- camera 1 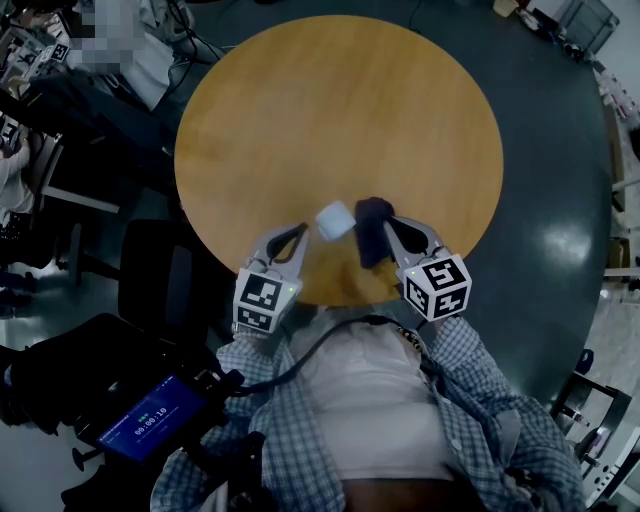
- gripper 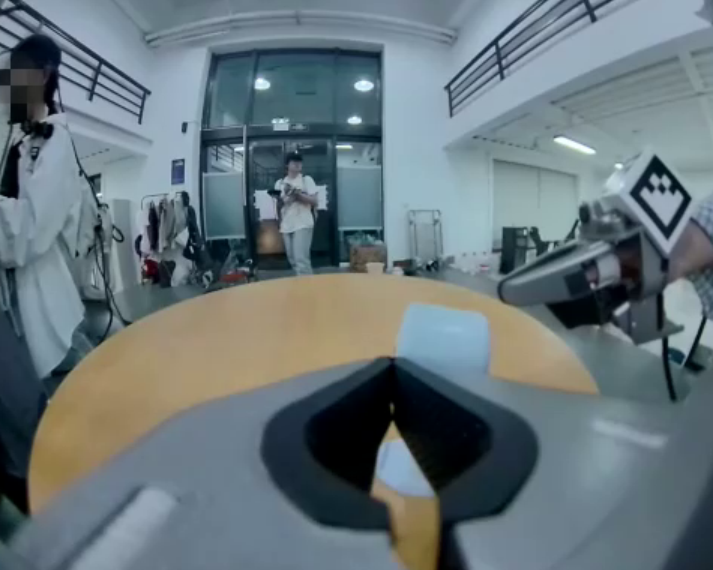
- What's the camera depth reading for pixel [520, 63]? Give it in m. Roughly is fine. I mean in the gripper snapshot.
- 1.4 meters
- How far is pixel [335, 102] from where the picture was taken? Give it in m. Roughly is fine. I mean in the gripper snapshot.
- 3.1 meters
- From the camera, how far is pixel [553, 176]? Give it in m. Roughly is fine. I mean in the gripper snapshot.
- 3.5 meters
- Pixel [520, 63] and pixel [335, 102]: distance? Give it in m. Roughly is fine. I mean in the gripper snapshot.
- 2.9 meters
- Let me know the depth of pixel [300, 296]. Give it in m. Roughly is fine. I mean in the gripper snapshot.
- 0.6 meters
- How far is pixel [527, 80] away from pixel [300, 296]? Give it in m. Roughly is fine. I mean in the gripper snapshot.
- 3.0 meters
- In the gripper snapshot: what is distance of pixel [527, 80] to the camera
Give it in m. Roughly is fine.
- 1.4 meters
